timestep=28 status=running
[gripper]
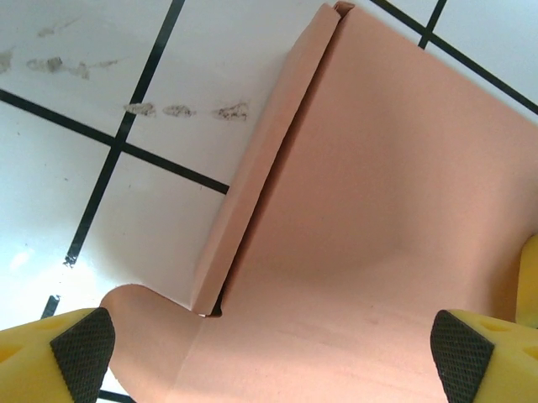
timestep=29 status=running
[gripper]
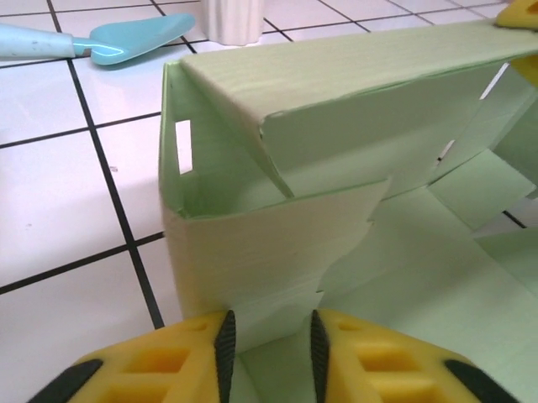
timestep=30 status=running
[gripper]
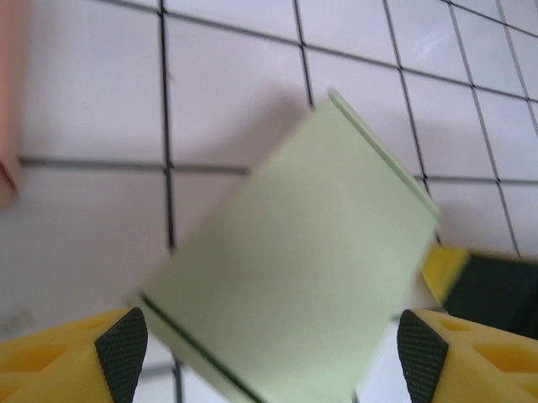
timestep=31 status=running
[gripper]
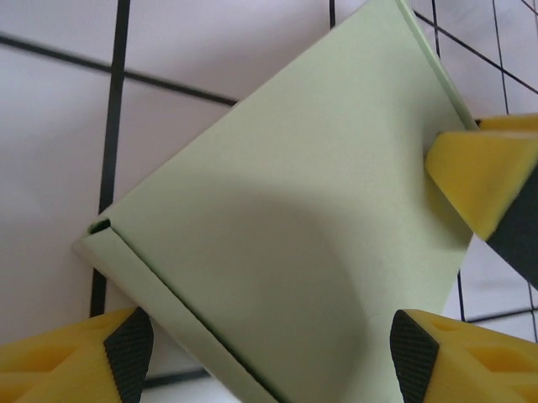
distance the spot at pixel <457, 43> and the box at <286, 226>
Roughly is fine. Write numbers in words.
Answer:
Twenty-five centimetres
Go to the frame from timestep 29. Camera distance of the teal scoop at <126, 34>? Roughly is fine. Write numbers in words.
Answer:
Twenty-eight centimetres
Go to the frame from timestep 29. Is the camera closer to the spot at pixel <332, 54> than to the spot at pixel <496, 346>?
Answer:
Yes
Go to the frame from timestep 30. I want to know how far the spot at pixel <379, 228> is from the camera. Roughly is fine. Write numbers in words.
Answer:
Eighteen centimetres
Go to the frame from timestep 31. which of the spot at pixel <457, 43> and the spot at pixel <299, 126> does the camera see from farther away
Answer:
The spot at pixel <457, 43>
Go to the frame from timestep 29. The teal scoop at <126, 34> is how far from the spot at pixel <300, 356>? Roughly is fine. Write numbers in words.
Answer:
Twenty-nine centimetres
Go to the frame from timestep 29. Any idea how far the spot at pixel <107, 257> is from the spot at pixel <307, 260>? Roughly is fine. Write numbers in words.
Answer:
Eleven centimetres
